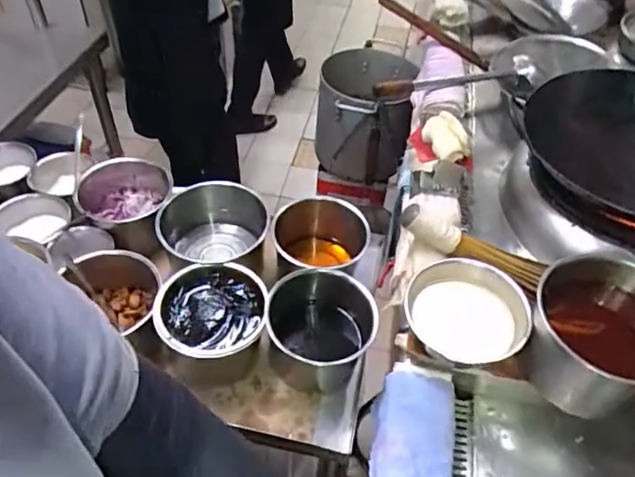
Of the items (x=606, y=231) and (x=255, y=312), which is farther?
(x=606, y=231)

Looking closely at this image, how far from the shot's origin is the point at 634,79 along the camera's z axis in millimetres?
1101

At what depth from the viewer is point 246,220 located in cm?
97.3

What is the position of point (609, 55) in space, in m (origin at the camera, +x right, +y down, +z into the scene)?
(0.772, -0.483, 1.410)

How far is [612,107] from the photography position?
3.710ft

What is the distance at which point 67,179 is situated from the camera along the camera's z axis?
0.99m

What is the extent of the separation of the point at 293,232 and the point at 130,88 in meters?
1.40

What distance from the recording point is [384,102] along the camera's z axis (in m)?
1.50

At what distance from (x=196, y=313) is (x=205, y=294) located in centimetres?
3.4

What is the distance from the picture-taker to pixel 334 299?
83.7 centimetres

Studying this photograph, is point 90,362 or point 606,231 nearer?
point 90,362

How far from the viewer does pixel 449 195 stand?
1.02 m

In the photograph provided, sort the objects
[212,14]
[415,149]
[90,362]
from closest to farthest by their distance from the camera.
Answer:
1. [90,362]
2. [415,149]
3. [212,14]

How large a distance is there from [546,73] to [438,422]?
106.9 centimetres

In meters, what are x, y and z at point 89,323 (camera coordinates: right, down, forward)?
(-0.127, 0.047, 0.297)

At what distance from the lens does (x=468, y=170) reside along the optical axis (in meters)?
1.09

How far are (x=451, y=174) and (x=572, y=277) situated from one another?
1.185 feet

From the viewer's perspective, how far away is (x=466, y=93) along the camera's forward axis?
4.374 ft

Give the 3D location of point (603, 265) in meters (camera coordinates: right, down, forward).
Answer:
(0.406, 0.039, 0.755)

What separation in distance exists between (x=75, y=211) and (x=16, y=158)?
0.22 meters

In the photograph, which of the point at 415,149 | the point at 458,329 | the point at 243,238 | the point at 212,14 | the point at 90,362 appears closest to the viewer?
the point at 90,362

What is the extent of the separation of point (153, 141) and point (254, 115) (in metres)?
0.93

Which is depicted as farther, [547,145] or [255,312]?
[547,145]
